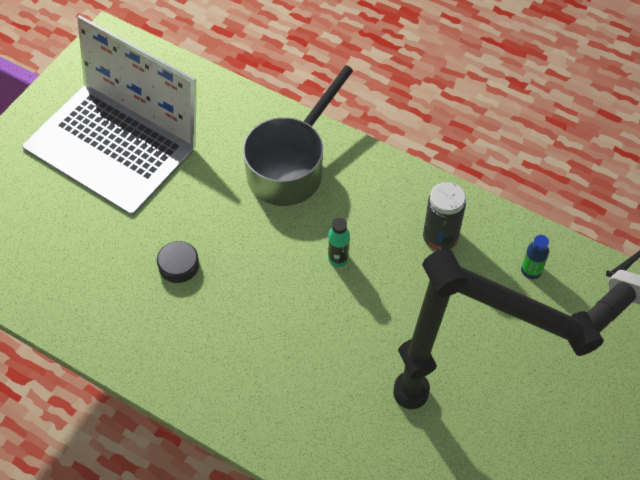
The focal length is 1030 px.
Prompt: What's the distance from my viewpoint to the bottle near (338, 243), in metres? Round it. Reply in plain English.
Response: Somewhere near 2.1 m.

Prompt: So how far away from us is the laptop near (120, 122) in this picture, in metres? Round it. Reply in plain English.
Response: Depth: 2.3 m.

Prompt: The jar near (444, 216) vs the spot at pixel (168, 24): is the first one farther from the camera?
Response: No.

Prompt: How far apart, point to point, are the bottle near (338, 243) and the laptop near (120, 122), in metres? Round it. Reply in plain English.
Response: 0.6 m

Prompt: Let me know whether the spot at pixel (36, 60) is farther from the camera than 3 m.
Response: Yes.

Prompt: How far off is the spot at pixel (432, 262) from whoever took this picture, in metres? Round it. Reply in plain English.
Response: Approximately 1.6 m.

Prompt: In this photo, does the spot at pixel (246, 190) lie less than 1 m from the point the shot was taken from?
Response: No.

